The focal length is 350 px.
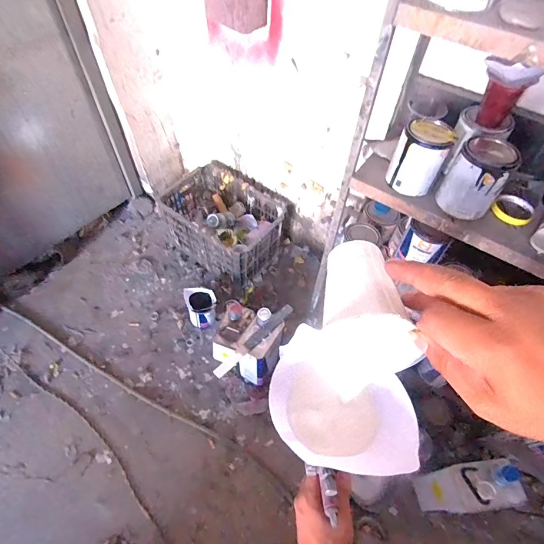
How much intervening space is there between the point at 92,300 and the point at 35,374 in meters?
0.36

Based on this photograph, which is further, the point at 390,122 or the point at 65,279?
the point at 65,279

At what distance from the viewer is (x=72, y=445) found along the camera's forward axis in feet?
3.97

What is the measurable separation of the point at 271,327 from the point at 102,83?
1193mm

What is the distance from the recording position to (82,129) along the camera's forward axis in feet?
4.81

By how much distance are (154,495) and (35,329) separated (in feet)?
2.84

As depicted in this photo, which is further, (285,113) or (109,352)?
(109,352)

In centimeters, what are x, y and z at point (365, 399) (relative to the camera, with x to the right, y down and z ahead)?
(8.9, 12.1, 32.9)

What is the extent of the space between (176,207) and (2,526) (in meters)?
1.29

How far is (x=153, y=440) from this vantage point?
4.055ft

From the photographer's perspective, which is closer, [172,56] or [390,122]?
[390,122]

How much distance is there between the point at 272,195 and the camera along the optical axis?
164.9 centimetres

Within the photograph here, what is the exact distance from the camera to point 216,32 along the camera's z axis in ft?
3.88

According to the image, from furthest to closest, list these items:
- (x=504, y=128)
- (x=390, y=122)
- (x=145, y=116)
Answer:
(x=145, y=116), (x=390, y=122), (x=504, y=128)

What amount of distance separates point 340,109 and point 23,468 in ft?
5.23

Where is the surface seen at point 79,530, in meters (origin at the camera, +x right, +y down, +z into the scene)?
(-0.598, 0.801, 1.074)

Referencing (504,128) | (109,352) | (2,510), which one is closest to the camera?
(504,128)

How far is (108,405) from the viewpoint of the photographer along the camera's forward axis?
50.59 inches

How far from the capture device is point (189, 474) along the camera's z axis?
1.19m

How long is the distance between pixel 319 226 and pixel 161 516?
4.068 feet

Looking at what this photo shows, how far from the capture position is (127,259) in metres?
1.70

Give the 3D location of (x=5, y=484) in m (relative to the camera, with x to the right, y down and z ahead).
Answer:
(-0.883, 0.702, 1.144)

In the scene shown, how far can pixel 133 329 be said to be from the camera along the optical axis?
1.48 metres
